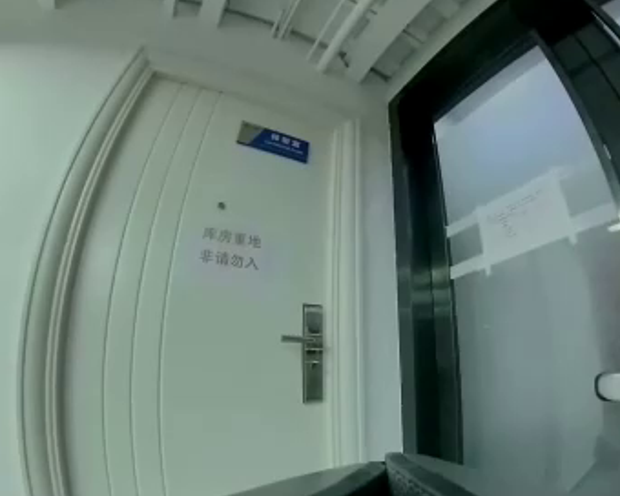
Q: distance between the blue sign at (274, 141) and the spot at (407, 279)?
a: 44 cm b: 82 cm
Answer:
b
How far do you reckon the spot at (449, 351) is from the spot at (467, 312)?
a: 17 cm b: 10 cm c: 6 cm d: 4 cm
Answer:
a
For the spot at (467, 312) and the blue sign at (274, 141), whose distance to the camera is larger?
a: the spot at (467, 312) b: the blue sign at (274, 141)
Answer:
b
